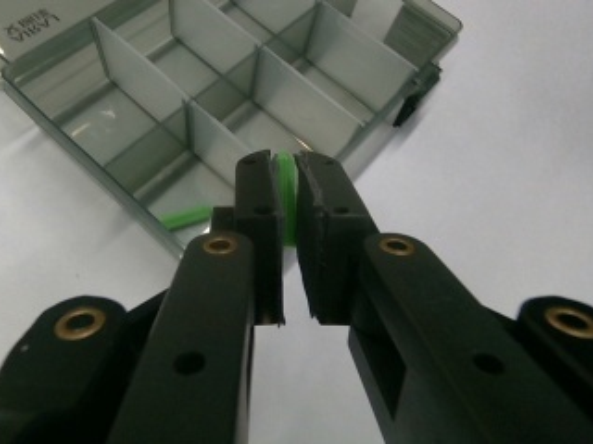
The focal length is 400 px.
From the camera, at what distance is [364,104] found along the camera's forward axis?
24.6 cm

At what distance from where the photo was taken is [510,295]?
0.717 feet

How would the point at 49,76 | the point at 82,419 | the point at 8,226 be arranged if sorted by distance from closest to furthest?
the point at 82,419, the point at 8,226, the point at 49,76

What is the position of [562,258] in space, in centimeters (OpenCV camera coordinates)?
(14.7, 2.0, 23.5)

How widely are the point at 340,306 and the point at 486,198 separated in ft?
0.590

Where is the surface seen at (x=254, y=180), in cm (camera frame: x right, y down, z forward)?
(-1.0, -1.0, 9.9)

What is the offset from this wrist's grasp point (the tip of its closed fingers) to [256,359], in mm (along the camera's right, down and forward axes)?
(-13, 66, 70)

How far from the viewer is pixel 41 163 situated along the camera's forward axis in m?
0.189

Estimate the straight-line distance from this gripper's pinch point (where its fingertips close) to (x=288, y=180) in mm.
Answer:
9

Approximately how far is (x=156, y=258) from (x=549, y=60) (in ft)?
0.987

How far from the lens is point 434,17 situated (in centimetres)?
23.3

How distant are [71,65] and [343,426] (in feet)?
0.746

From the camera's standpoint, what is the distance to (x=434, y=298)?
0.219 feet

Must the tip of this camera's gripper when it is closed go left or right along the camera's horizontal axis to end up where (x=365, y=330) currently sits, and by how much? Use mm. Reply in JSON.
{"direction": "right", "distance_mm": 19}

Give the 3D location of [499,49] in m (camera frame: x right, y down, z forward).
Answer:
(0.141, -0.121, 0.293)

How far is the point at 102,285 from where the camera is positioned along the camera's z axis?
17.4 cm

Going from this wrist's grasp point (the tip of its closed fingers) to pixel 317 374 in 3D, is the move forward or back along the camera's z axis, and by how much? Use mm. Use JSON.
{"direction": "forward", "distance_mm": 74}

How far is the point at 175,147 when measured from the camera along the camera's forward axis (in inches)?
7.54

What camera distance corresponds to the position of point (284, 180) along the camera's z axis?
112 millimetres

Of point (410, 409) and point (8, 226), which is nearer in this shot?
point (410, 409)

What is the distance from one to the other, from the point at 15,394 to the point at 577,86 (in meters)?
0.356

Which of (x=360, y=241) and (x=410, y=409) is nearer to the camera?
(x=410, y=409)

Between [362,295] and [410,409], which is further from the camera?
[362,295]

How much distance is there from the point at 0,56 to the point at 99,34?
0.065 metres

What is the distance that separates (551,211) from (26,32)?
0.317 m

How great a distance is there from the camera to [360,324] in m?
0.086

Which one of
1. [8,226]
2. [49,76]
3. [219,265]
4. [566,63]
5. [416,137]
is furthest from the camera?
[566,63]
